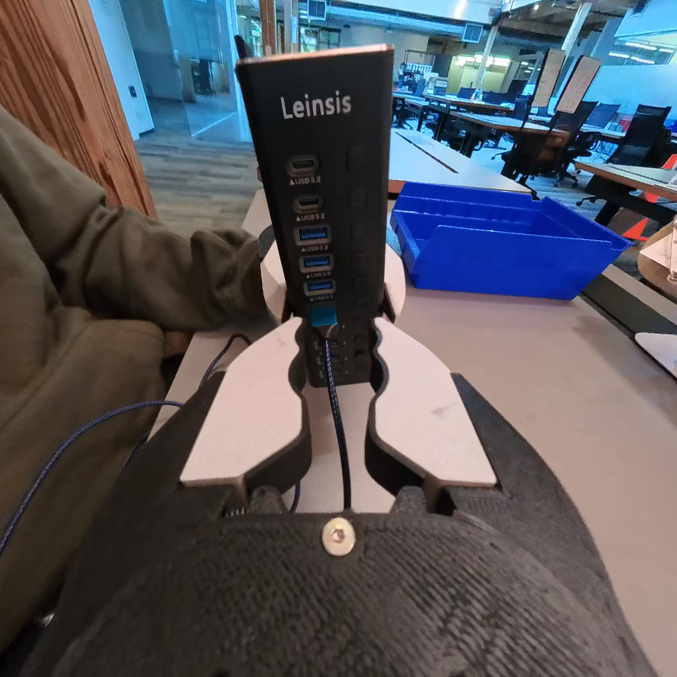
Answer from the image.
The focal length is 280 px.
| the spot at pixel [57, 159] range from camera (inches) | 11.0 |
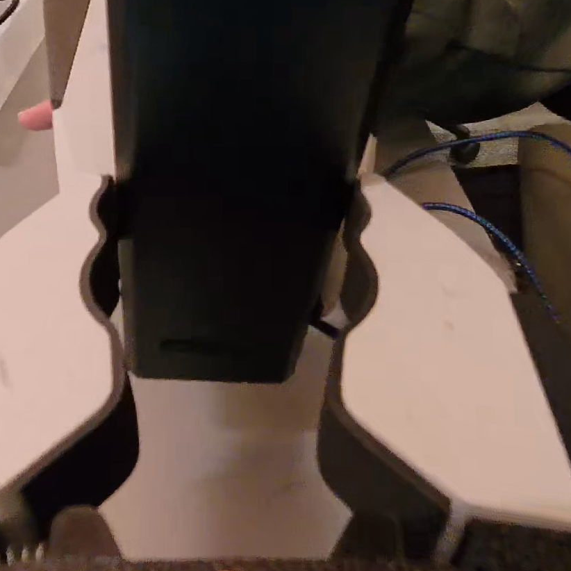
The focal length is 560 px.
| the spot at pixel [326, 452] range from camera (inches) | 3.2 |
